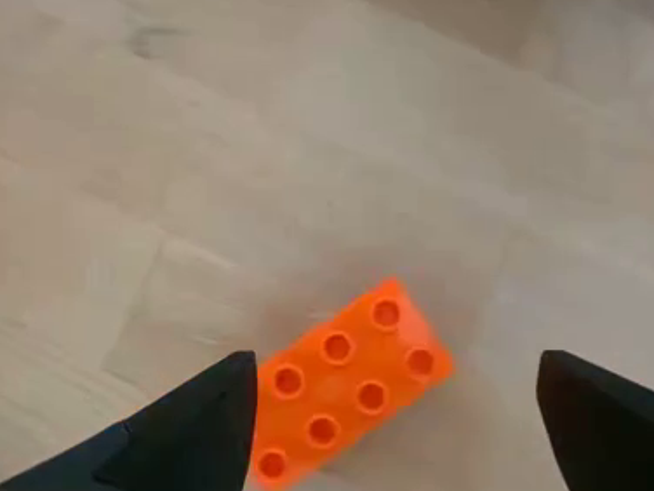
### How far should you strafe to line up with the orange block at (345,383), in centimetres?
Left by 1.0 centimetres

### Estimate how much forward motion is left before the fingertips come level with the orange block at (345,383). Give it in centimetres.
~2.5 centimetres

